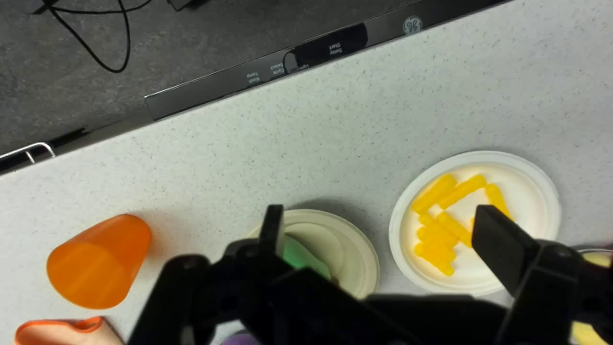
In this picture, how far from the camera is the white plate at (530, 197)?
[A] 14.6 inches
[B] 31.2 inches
[A]

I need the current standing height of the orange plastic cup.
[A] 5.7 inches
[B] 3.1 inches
[B]

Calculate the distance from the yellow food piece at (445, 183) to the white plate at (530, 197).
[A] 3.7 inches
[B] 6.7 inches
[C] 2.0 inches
[A]

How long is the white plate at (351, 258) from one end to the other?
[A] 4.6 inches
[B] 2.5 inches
[A]

